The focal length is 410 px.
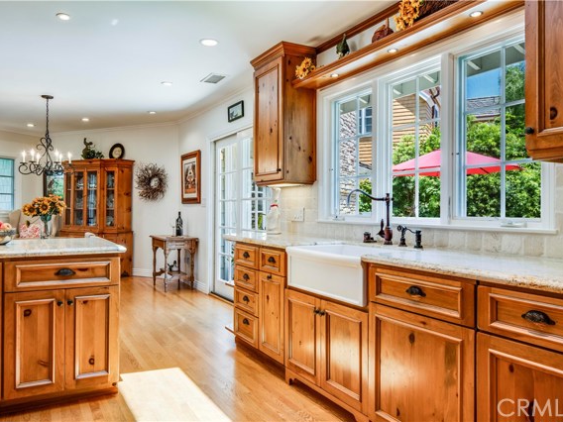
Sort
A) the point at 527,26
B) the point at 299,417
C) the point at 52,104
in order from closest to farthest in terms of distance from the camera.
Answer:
the point at 527,26
the point at 299,417
the point at 52,104

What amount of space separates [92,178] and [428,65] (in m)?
5.86

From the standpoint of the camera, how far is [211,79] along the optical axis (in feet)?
14.5

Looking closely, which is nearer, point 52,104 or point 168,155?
point 52,104

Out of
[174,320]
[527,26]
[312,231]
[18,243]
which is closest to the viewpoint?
[527,26]

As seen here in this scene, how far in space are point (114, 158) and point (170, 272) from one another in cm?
225

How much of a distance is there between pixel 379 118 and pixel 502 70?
0.85 m

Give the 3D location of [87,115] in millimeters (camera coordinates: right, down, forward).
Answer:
(-2871, -1417, 6047)

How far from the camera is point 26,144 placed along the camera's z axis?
23.9 feet

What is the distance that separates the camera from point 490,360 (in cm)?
156

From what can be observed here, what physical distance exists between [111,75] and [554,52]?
3.94m

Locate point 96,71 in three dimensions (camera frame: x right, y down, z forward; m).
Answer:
(-1.87, -1.41, 4.12)

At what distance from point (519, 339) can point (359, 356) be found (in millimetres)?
855

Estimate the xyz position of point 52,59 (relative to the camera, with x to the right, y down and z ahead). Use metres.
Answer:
(-2.13, -1.40, 3.77)

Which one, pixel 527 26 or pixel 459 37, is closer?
pixel 527 26

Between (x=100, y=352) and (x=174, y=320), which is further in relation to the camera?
(x=174, y=320)

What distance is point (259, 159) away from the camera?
370cm

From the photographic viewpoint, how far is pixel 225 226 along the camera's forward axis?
5.38m

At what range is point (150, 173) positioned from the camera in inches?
266

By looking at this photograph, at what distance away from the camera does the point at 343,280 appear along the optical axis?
224 cm

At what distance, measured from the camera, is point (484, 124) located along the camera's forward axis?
93.5 inches

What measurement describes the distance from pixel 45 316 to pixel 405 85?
2696mm

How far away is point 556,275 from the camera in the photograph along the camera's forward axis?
57.9 inches
